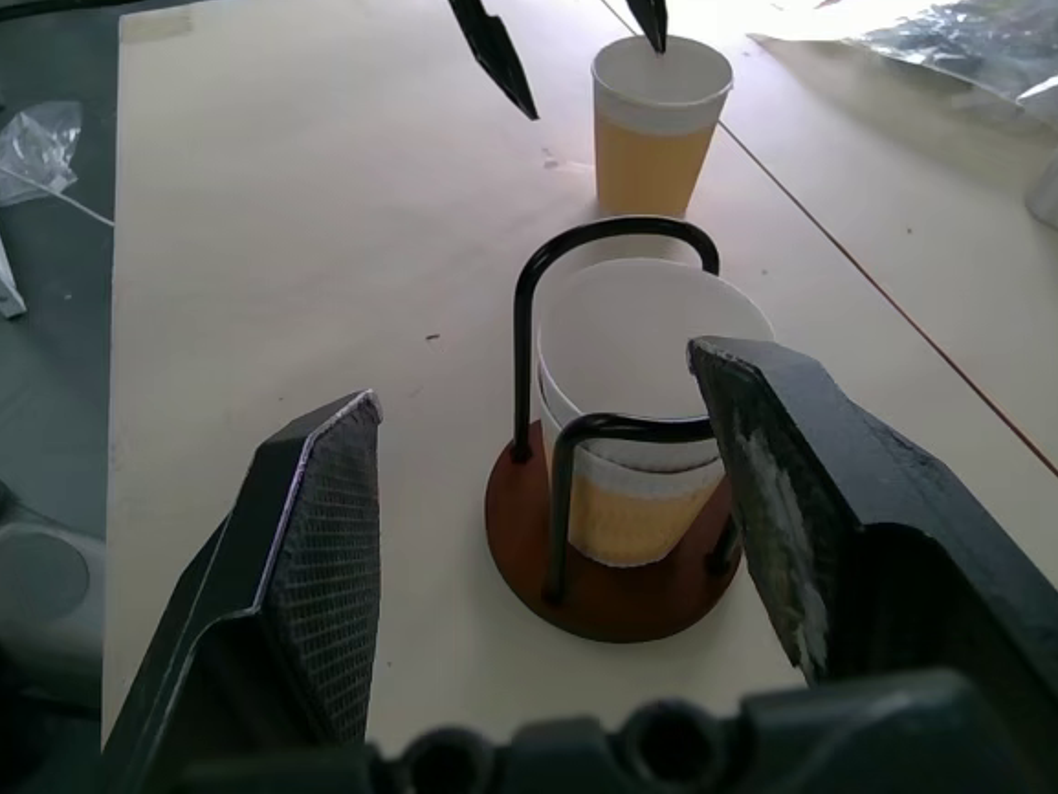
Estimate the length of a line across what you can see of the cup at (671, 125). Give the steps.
Physical size ~ 6.2 cm
Opposite edges: (595, 125), (714, 125)
Apparent size = 714 - 595 = 119 px
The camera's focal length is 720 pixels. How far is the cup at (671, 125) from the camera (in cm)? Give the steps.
Distance from the camera = focal length * physical size / apparent size = 720 * 6.2 / 119 = 37.5 cm
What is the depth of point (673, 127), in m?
0.365
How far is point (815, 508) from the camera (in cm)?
6.6
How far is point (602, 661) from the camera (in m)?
0.261
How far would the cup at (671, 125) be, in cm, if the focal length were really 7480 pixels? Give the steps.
Distance from the camera = focal length * physical size / apparent size = 7480 * 6.2 / 119 = 389.7 cm
